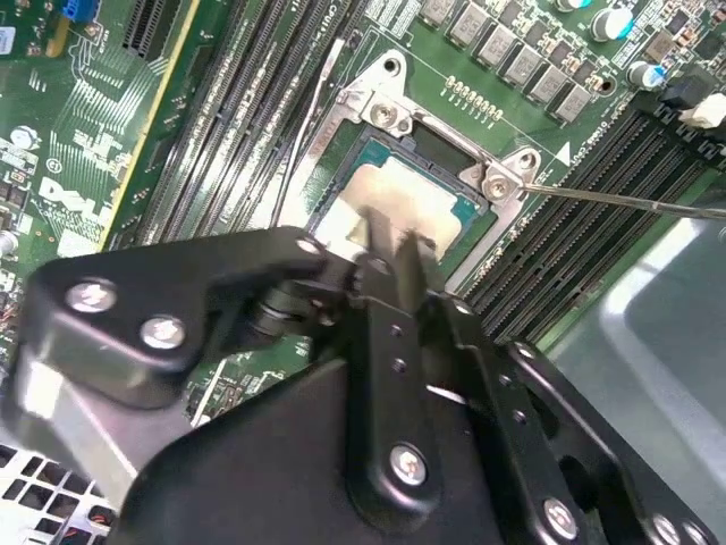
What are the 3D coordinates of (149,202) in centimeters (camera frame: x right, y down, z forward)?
(-7.5, -2.4, 15.7)

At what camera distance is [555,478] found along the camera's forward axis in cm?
7.3

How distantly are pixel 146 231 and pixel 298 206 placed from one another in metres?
0.06

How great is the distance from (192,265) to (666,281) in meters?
0.17

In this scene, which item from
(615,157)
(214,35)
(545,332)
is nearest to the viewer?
(214,35)

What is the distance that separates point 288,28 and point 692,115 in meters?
0.13

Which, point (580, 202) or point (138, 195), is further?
point (580, 202)

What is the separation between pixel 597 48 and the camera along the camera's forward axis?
0.14m

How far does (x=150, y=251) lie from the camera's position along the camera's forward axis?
0.264 ft

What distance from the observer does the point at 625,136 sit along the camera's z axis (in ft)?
0.49

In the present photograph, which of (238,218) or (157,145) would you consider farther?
(238,218)

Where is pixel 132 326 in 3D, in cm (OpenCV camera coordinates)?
(-3.3, 0.8, 6.4)

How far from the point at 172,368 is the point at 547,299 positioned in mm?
156

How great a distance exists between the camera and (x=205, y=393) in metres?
0.21

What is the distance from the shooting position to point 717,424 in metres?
0.13

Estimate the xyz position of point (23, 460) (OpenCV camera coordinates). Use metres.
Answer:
(-0.176, 0.099, 0.231)

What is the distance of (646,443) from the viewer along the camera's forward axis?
0.14 m

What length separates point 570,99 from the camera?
5.53 inches

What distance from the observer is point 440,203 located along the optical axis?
0.515ft

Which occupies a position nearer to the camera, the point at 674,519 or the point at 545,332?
the point at 674,519

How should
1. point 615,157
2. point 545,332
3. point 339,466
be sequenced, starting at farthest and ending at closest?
point 545,332, point 615,157, point 339,466

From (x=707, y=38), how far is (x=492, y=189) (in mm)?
78

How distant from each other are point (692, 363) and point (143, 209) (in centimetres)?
19.0
